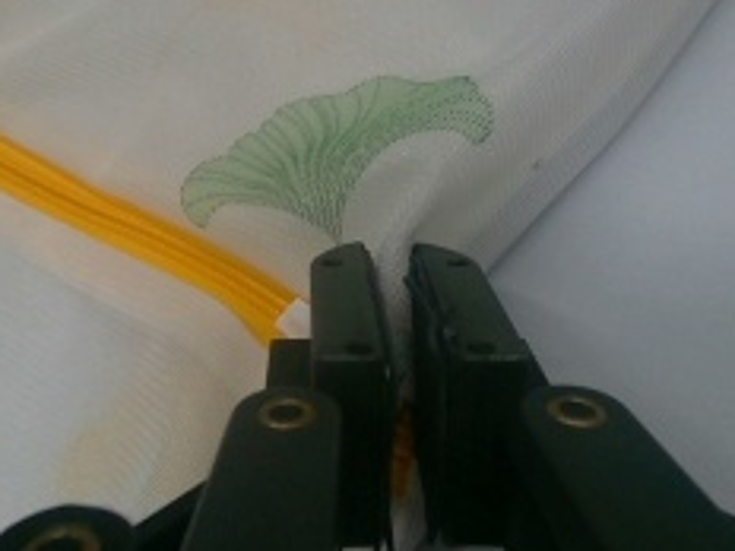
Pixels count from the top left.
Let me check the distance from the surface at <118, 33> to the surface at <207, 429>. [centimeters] 12.2
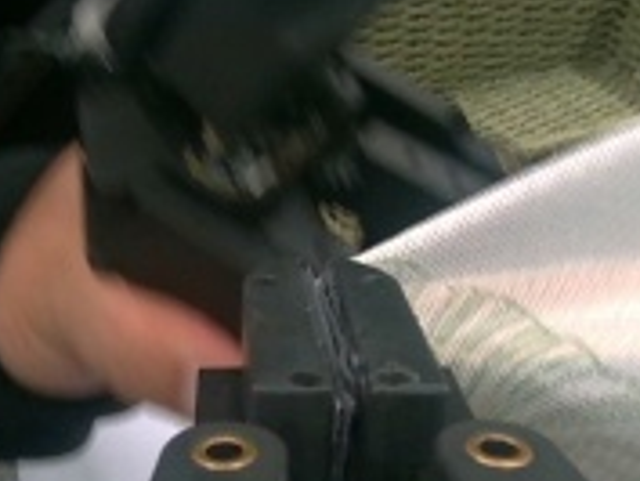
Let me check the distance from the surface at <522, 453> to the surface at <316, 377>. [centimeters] 2.2
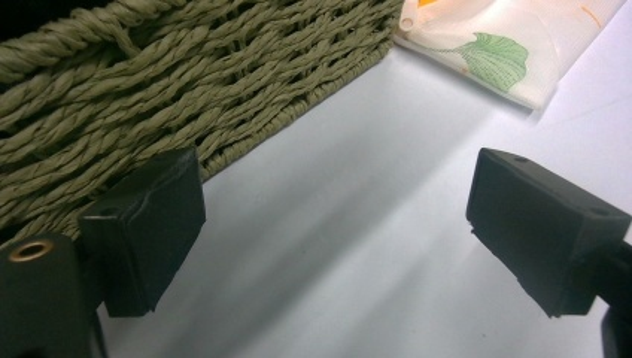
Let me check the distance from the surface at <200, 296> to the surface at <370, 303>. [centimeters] 5.6
